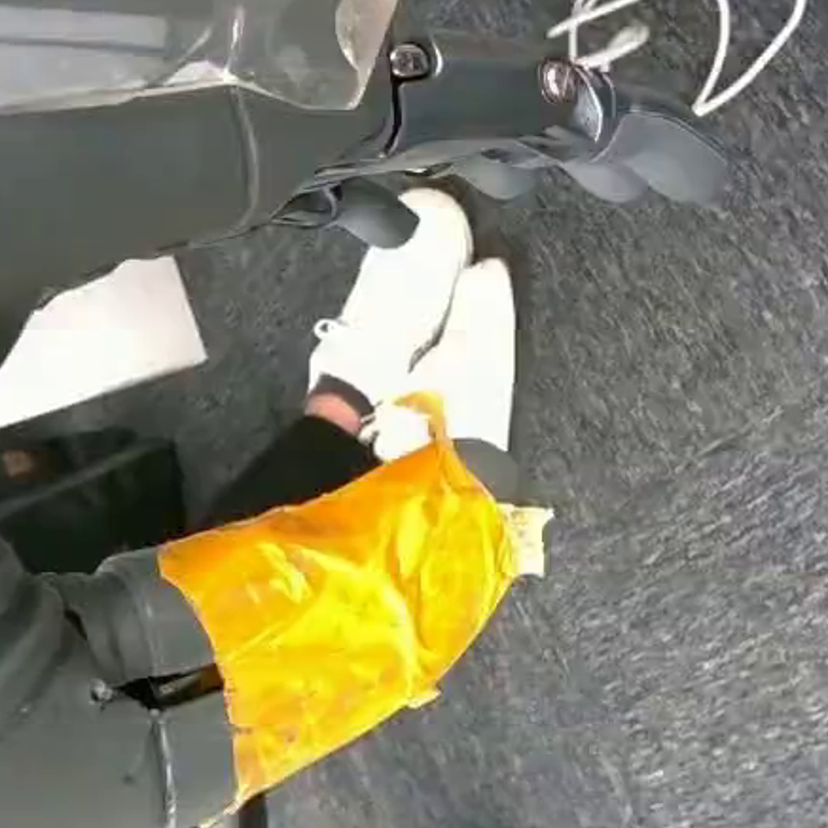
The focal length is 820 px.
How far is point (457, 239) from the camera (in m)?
0.745
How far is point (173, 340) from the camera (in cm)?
102.1
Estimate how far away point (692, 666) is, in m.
0.670
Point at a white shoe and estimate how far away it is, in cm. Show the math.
Pixel: (379, 332)
Endpoints: (343, 381), (458, 205)
Span in the image = sqrt((458 - 343)^2 + (381 - 205)^2) = 210 px
Real span ≈ 19.5 cm
Depth = focal length * real span / span in the image = 820 * 19.5 / 210 = 76.1 cm
